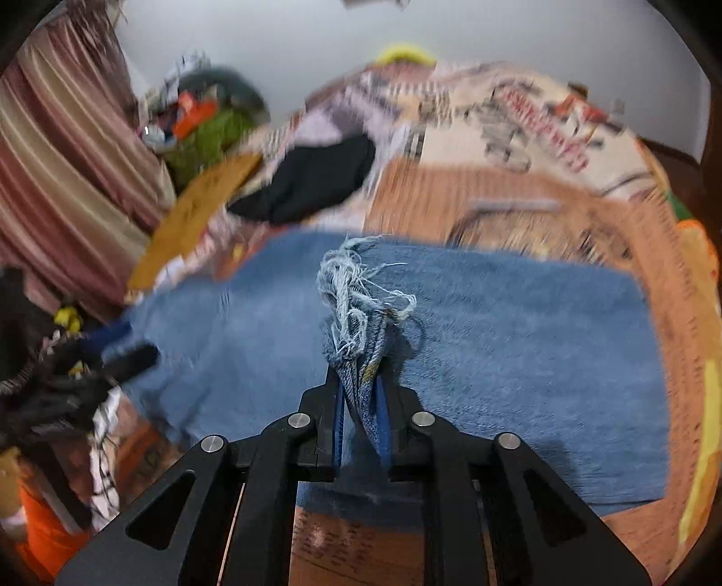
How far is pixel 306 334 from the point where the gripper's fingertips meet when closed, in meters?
0.072

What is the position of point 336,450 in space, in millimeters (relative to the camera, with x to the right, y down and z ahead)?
(-5, 41, 68)

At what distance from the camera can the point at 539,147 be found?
0.265 metres

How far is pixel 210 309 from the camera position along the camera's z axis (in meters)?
0.292

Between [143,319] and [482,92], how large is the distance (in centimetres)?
72.1

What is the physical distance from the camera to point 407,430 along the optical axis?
0.072 metres

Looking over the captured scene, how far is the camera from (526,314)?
143 millimetres

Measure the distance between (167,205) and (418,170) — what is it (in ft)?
5.390

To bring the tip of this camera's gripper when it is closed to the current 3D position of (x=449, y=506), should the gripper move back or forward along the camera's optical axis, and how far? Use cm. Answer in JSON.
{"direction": "back", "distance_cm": 8.6}

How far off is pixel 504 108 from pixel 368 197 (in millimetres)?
343

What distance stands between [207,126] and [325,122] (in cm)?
105.7

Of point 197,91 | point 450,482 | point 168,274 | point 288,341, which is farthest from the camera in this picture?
point 197,91

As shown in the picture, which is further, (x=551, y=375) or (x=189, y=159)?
(x=189, y=159)

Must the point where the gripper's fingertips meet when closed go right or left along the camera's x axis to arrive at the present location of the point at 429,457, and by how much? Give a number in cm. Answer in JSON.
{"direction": "right", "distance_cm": 1.9}

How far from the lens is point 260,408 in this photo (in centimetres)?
17.0

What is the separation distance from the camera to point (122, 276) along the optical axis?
1.154 metres

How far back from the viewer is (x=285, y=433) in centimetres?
7.0

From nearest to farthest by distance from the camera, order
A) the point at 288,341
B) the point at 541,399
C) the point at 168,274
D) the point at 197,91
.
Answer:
1. the point at 541,399
2. the point at 288,341
3. the point at 168,274
4. the point at 197,91

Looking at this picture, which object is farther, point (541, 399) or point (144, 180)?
point (144, 180)

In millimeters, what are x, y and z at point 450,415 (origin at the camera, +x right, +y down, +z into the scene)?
(48, 57, 122)

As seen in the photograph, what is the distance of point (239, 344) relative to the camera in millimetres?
217

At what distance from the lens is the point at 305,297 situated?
0.219 m

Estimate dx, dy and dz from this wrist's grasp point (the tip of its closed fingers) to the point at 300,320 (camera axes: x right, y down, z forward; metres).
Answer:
(-0.040, -0.020, 0.075)

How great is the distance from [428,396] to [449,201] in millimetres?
216

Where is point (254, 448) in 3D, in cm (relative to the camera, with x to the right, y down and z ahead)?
(-2.7, 4.1, 6.6)

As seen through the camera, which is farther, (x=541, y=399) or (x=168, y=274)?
(x=168, y=274)

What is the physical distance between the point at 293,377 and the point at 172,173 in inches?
71.63
